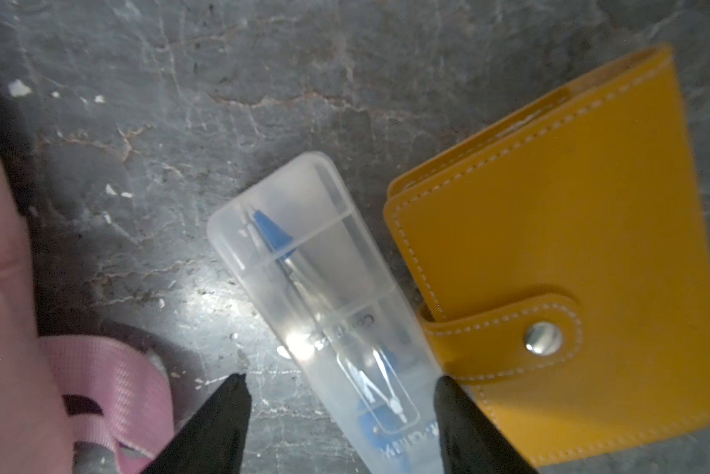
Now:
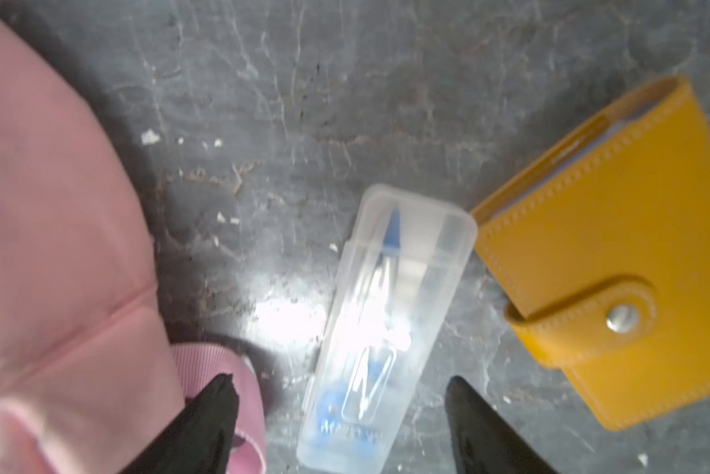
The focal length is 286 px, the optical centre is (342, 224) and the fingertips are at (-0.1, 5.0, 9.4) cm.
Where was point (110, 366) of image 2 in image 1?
out of view
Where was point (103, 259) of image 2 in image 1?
out of view
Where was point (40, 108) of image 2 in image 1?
out of view
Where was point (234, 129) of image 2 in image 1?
[116, 83]
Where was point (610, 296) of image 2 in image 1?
[533, 309]
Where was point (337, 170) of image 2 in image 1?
[242, 139]
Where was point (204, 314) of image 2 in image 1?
[101, 302]
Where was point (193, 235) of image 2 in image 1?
[80, 210]
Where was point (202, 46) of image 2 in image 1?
out of view
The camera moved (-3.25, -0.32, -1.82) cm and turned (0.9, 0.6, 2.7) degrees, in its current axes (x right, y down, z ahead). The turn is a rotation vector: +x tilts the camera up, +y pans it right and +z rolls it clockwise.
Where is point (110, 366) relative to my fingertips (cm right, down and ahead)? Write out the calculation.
Match in image 1: out of view, so can't triangulate
Depth ≈ 8.6 cm
Right of the camera ≈ -7.0 cm
Down from the camera ≈ 4.0 cm
Offset = (right, down, depth) − fingertips = (-7.0, 4.0, 8.6) − (-0.1, 5.0, 9.4) = (-6.9, -1.0, -0.8) cm
Between the fingers? no
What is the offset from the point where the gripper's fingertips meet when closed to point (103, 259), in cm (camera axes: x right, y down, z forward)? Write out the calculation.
Match in image 1: out of view, so can't triangulate
Depth ≈ 9.1 cm
Right of the camera = (x − centre x) × depth / focal length = (103 − 342) × 9.1 / 286 = -7.6 cm
Down from the camera = (y − centre y) × depth / focal length = (259 − 224) × 9.1 / 286 = 1.1 cm
Offset = (right, down, depth) − fingertips = (-7.6, 1.1, 9.1) − (-0.1, 5.0, 9.4) = (-7.5, -3.9, -0.3) cm
Between the fingers? no
